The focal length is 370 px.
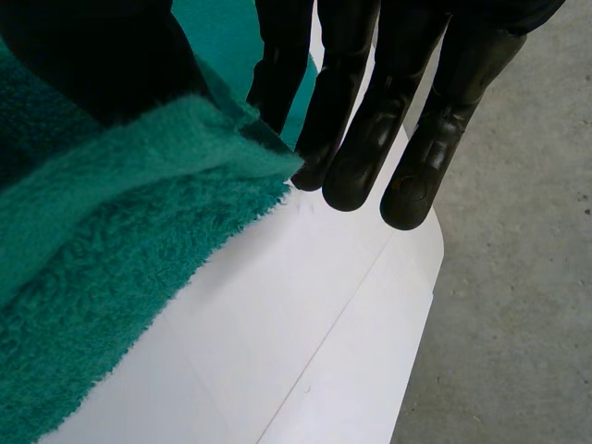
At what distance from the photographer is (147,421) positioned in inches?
6.21

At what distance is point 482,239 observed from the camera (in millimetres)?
627

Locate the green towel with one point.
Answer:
[111, 241]

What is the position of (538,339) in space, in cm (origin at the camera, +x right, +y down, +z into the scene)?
(44.0, 21.7, 64.6)

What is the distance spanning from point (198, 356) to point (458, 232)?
572 mm

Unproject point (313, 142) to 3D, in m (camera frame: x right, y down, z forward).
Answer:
(0.007, -0.028, 0.134)

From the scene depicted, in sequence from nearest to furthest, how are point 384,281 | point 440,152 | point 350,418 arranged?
point 440,152, point 350,418, point 384,281

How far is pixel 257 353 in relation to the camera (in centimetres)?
21.9

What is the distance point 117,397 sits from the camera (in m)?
0.150

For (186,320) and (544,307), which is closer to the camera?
(186,320)

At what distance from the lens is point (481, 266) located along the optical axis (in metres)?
0.646

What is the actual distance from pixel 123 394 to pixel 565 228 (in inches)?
25.40

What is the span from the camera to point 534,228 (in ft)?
1.910

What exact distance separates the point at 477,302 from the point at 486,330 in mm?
64

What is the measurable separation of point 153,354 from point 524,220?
0.609 m

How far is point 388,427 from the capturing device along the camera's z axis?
1.054ft

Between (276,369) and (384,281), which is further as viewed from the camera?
(384,281)

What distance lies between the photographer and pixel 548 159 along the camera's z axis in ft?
1.766
